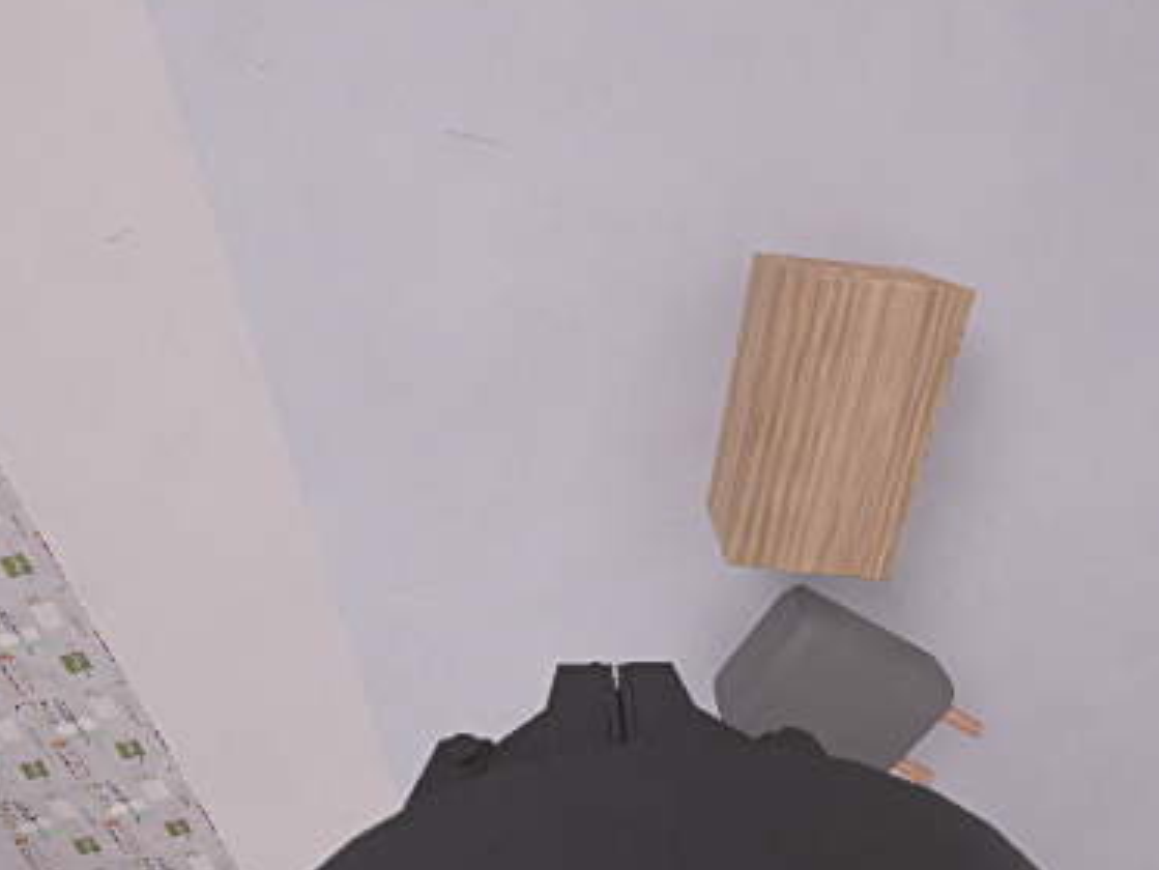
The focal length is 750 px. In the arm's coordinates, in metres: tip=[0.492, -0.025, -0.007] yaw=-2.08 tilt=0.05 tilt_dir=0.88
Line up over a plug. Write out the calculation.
Plug: pixel (837, 685)
Where the gripper would land: (603, 516)
Error right in the picture ≈ 0.055 m
Error up in the picture ≈ -0.033 m
Picture right, in the arm's axes = (cos(yaw), sin(yaw)) = (cos(-2.08), sin(-2.08)) = (-0.487, -0.873)
Picture up, in the arm's axes = (-sin(yaw), cos(yaw)) = (0.873, -0.487)
Move = error right * picture right + error up * picture up = 0.055 * (-0.487, -0.873) + (-0.033) * (0.873, -0.487) = (-0.056, -0.032) m
New position = tip + move = (0.492, -0.025) + (-0.056, -0.032) = (0.436, -0.057) m
Distance to move = sqrt((-0.056)^2 + (-0.032)^2) = 0.064 m
Lined up already (within 0.02 m)? 0.064 >= 0.02, so no
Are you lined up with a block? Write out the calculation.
Block: pixel (831, 411)
Where the gripper would land: (603, 516)
Error right in the picture ≈ 0.042 m
Error up in the picture ≈ 0.037 m
Picture right, in the arm's axes = (cos(yaw), sin(yaw)) = (cos(-2.08), sin(-2.08)) = (-0.487, -0.873)
Picture up, in the arm's axes = (-sin(yaw), cos(yaw)) = (0.873, -0.487)
Move = error right * picture right + error up * picture up = 0.042 * (-0.487, -0.873) + 0.037 * (0.873, -0.487) = (0.012, -0.055) m
New position = tip + move = (0.492, -0.025) + (0.012, -0.055) = (0.504, -0.080) m
Distance to move = sqrt(0.012^2 + (-0.055)^2) = 0.056 m
Lined up (within 0.02 m)? 0.056 >= 0.02, so no
